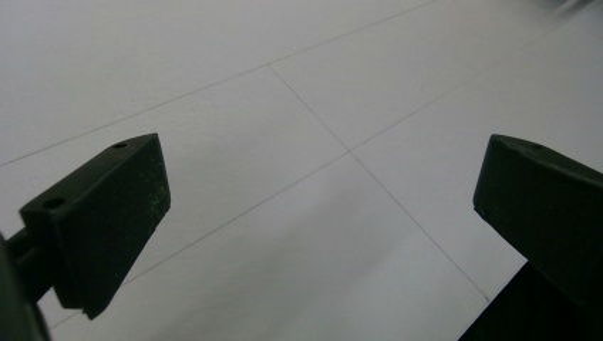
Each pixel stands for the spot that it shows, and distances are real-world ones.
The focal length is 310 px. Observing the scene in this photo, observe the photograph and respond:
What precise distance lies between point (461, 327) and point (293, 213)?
9.7 centimetres

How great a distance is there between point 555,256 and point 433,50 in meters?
0.23

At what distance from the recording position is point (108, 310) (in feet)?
0.43

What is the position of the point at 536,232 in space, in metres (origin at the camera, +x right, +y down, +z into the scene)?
(0.056, 0.015, 0.073)

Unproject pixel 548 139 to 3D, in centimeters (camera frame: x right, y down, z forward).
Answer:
(17.7, -2.2, 21.9)

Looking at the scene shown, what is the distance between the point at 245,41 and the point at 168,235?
0.16 m

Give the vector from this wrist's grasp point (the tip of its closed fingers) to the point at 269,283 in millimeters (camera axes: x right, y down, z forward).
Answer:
(-20, 58, 37)

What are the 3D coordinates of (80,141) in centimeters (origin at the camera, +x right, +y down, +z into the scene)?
(-12.5, -1.7, 17.4)

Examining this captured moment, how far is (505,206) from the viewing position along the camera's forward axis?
0.268 feet

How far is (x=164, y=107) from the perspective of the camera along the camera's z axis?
7.67 inches

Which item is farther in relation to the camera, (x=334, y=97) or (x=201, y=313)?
(x=334, y=97)

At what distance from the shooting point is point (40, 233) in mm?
52

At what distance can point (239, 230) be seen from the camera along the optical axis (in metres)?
0.16

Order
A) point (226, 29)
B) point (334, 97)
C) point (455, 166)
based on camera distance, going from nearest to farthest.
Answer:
point (455, 166), point (334, 97), point (226, 29)

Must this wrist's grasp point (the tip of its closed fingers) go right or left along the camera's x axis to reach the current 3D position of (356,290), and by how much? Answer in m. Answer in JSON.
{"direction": "right", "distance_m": 0.022}

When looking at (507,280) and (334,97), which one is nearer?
(507,280)

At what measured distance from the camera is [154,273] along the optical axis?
0.14 m

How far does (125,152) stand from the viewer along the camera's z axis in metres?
0.07

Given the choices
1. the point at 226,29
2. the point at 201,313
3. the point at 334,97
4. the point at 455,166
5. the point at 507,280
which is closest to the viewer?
the point at 201,313

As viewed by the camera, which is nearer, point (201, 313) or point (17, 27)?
point (201, 313)

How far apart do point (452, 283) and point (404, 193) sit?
53 millimetres

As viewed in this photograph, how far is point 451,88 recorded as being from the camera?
0.24 metres

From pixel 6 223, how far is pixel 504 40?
1.247 ft

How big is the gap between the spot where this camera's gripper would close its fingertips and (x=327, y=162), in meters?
0.08

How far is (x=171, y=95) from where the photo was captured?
0.20 metres

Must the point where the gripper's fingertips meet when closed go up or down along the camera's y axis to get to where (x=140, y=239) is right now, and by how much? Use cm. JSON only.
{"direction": "down", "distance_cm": 2.1}

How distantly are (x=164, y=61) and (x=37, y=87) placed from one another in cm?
7.6
